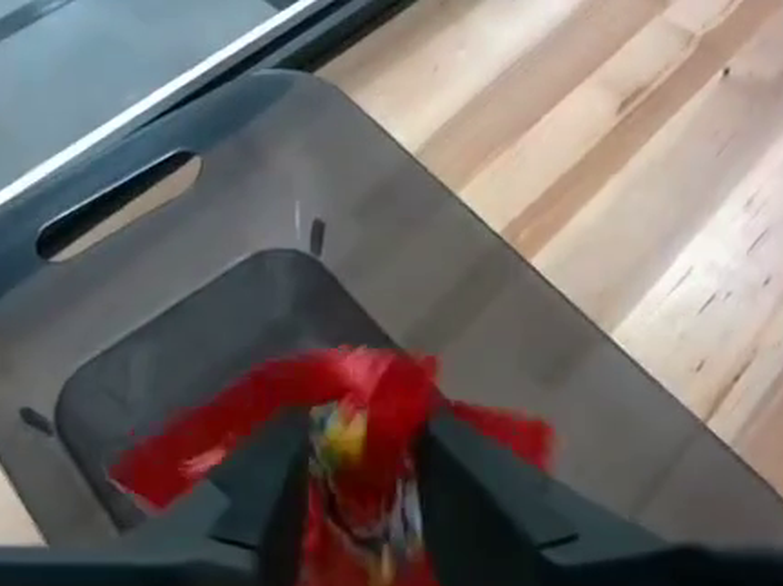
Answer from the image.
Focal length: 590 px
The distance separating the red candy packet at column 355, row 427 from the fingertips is 1.2 centimetres.
